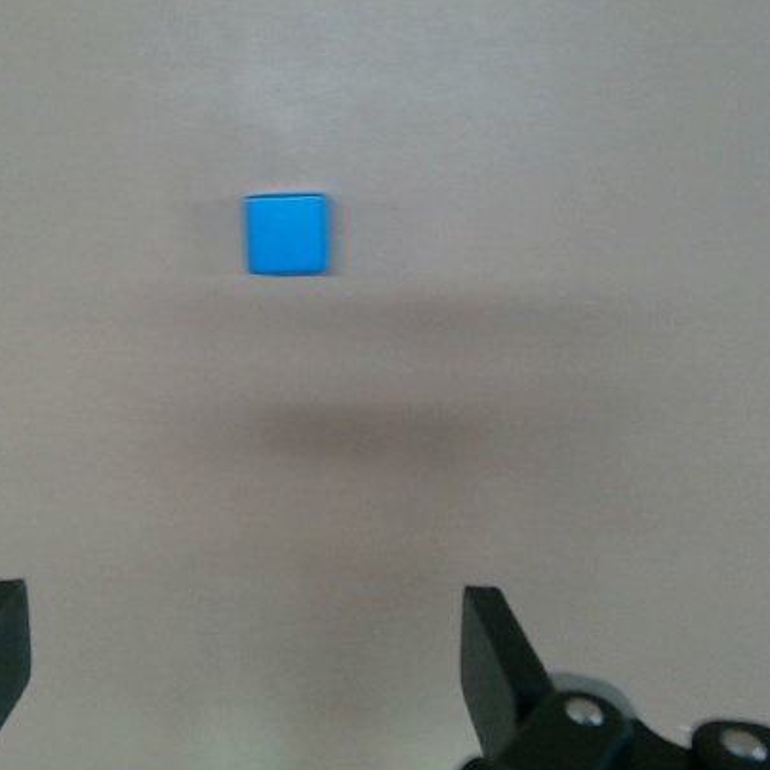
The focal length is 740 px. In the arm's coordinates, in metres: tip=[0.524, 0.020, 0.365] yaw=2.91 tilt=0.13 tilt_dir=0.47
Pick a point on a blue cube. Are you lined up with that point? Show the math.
Blue cube: pixel (286, 233)
Spot straight below the gripper: (330, 314)
Gap right in the picture: about -0.026 m
Gap up in the picture: about 0.061 m
Picture right, in the arm's axes = (cos(yaw), sin(yaw)) = (cos(2.91), sin(2.91)) = (-0.973, 0.230)
Picture up, in the arm's axes = (-sin(yaw), cos(yaw)) = (-0.230, -0.973)
Move = gap right * picture right + gap up * picture up = -0.026 * (-0.973, 0.230) + 0.061 * (-0.230, -0.973) = (0.011, -0.065) m
New position = tip + move = (0.524, 0.020) + (0.011, -0.065) = (0.535, -0.045) m
Distance to move = sqrt(0.011^2 + (-0.065)^2) = 0.066 m
Lined up (within 0.02 m)? 0.066 >= 0.02, so no
